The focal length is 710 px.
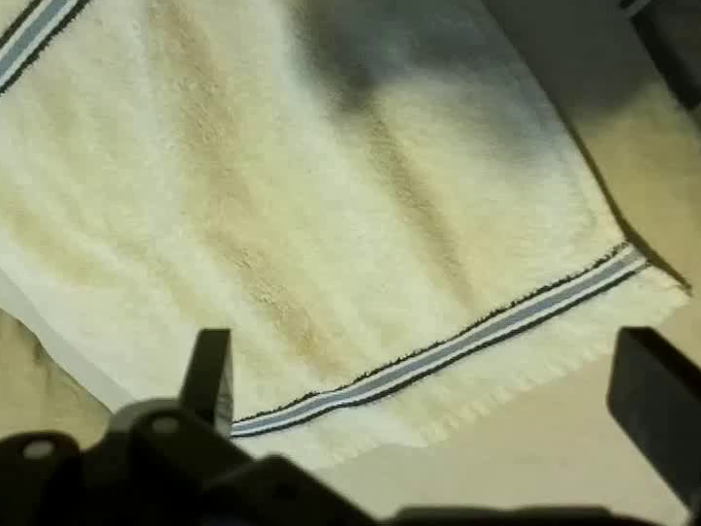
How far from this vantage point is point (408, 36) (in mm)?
274

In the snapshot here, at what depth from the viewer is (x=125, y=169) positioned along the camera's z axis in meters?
0.32

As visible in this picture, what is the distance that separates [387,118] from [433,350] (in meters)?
0.12

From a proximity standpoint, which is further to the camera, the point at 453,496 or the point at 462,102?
the point at 453,496

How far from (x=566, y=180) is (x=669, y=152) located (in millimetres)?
50

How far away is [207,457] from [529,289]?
0.24 meters

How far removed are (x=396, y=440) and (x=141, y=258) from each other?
0.562ft

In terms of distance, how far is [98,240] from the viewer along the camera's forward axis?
352mm

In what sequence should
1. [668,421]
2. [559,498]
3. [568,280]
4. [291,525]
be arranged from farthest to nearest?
[559,498] → [568,280] → [668,421] → [291,525]

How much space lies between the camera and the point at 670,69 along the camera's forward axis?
378 millimetres

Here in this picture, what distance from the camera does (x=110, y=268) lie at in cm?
36.1

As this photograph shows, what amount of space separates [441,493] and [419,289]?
0.526 feet

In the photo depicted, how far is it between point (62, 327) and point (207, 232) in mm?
141

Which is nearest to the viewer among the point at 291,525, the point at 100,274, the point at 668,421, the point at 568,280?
the point at 291,525

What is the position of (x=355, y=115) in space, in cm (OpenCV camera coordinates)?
(0.2, -6.0, 29.0)

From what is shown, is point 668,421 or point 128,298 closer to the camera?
point 668,421

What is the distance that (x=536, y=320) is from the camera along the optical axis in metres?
0.33

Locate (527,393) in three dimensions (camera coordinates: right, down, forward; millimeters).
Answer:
(88, 65, 366)

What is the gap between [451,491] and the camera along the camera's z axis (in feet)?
1.40

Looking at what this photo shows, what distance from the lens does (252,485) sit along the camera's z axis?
0.299ft

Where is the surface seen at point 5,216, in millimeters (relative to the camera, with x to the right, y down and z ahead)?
(-181, -24, 359)

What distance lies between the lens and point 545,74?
283 mm

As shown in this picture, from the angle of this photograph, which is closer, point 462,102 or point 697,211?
point 462,102
